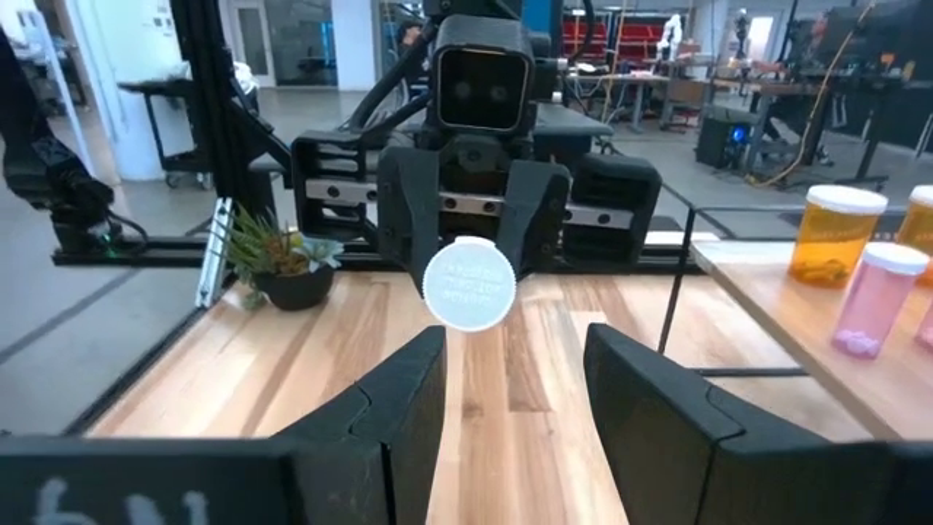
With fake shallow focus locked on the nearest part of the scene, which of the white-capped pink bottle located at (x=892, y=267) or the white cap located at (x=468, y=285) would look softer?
the white-capped pink bottle
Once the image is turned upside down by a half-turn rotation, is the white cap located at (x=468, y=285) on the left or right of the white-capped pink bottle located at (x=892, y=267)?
right
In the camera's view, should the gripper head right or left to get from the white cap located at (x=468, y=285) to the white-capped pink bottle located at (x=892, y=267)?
right
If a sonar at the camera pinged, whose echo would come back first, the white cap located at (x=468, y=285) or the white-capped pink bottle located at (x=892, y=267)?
the white cap
